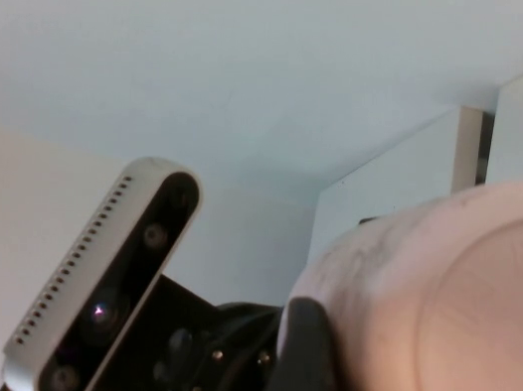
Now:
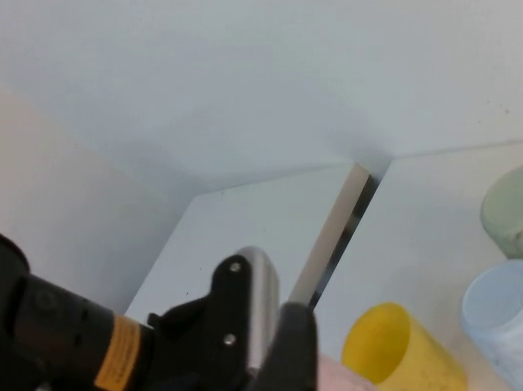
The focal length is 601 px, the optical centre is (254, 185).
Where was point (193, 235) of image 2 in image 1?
[330, 231]
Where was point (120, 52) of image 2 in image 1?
[193, 90]
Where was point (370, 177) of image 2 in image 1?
[484, 113]
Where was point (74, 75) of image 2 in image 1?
[166, 125]
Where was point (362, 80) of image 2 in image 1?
[430, 24]
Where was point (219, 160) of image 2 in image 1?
[326, 151]
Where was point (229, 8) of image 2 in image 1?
[267, 11]
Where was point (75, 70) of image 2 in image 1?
[165, 121]
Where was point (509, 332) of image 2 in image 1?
out of view
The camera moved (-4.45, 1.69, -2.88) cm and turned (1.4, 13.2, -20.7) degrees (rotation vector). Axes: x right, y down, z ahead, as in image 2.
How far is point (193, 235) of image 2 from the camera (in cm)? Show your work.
In image 1: (330, 231)
Lens distortion: small
Corrected for the turn = (330, 231) rotated by (-1.4, -13.2, 20.7) degrees = (170, 245)
Disparity in x = 170 - 193 = -23 px
Pixels from centre = 170 - 254 = -84 px
Depth = (focal length · move right - pixels from centre · move ahead) / disparity = (601 · (-4.45) - (-84) · (-2.88)) / (-23) = (-2674.45 - 241.92) / (-23) = -2916.37 / (-23) = 126.8 cm
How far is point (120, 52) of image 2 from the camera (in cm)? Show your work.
In image 1: (193, 90)
Lens distortion: small
Corrected for the turn = (193, 90) rotated by (-1.4, -13.2, 20.7) degrees = (88, 59)
Disparity in x = 88 - 120 = -32 px
Pixels from centre = 88 - 254 = -166 px
Depth = (focal length · move right - pixels from centre · move ahead) / disparity = (601 · (-4.45) - (-166) · (-2.88)) / (-32) = (-2674.45 - 478.08) / (-32) = -3152.53 / (-32) = 98.5 cm
